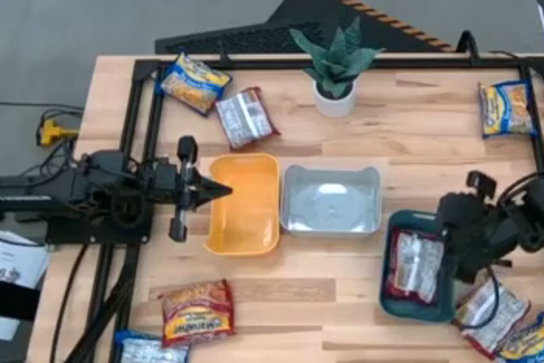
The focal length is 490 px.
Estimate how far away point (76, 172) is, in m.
0.861
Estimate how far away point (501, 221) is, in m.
0.687
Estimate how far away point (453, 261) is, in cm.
76.9
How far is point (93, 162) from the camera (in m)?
0.794
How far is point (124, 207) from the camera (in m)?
0.920
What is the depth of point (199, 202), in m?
0.895
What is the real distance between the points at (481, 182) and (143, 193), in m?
0.575
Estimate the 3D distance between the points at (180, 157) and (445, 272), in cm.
50.1
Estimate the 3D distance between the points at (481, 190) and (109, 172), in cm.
60.3
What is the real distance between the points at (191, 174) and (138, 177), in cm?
9.1
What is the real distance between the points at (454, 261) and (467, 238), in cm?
10.5
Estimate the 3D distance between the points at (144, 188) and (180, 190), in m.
0.059
